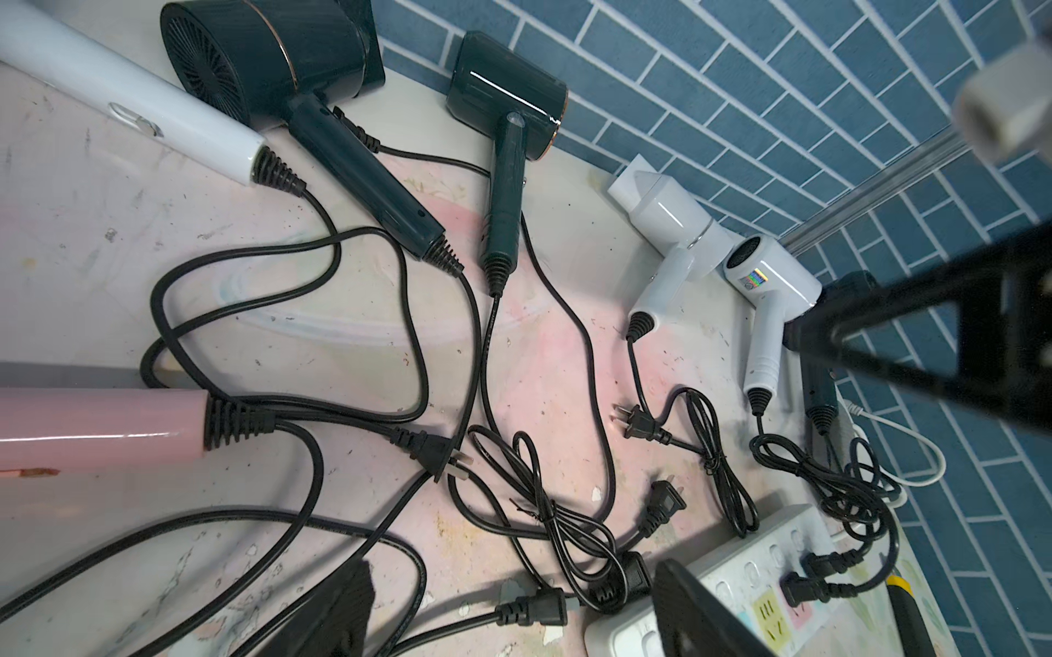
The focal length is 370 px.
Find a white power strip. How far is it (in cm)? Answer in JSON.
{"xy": [743, 569], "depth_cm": 29.0}
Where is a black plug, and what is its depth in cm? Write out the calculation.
Position in the image: (542, 607)
Opposite edges: (497, 607), (566, 607)
Size in the image = 566 - 497 = 69 px
True size ≈ 4.0 cm
Distance = focal length * true size / size in the image = 370 * 4.0 / 69 = 21.4 cm
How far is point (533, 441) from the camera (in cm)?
28.0
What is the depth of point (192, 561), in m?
0.169
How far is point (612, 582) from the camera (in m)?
0.254
